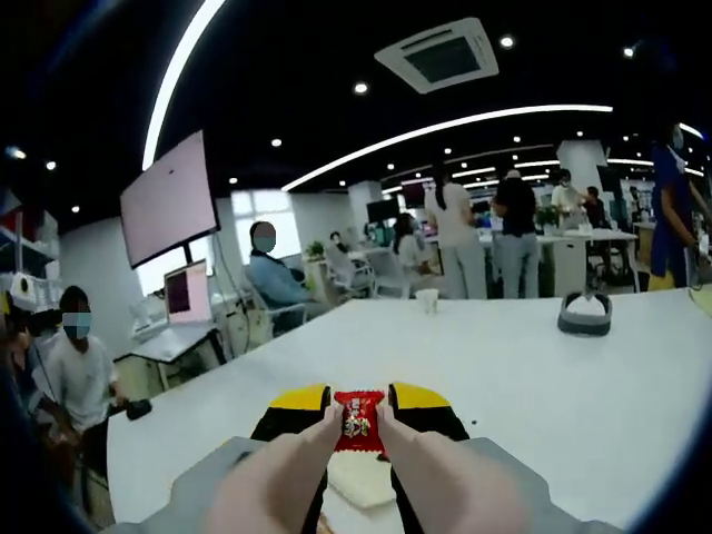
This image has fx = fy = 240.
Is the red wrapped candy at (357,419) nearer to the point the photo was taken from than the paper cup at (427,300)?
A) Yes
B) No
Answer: A)
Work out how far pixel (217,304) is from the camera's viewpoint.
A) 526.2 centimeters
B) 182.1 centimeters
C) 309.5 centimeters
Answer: B)
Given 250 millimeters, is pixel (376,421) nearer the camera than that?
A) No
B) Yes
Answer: B)
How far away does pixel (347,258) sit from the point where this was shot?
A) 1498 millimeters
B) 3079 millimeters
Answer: B)
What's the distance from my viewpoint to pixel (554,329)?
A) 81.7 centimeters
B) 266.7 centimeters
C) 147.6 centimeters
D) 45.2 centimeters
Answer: D)
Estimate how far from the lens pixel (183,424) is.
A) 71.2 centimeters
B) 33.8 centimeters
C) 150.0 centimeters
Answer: B)
